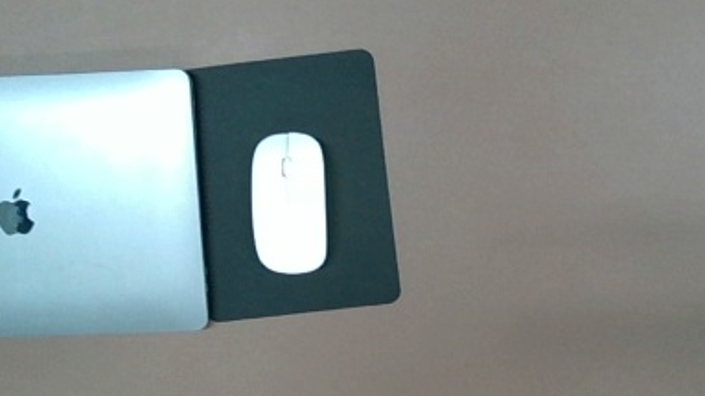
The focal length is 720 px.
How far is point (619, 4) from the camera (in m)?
0.57
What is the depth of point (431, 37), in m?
0.57
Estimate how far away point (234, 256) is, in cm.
59.1
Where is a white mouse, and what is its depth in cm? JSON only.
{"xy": [288, 196], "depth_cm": 57.0}
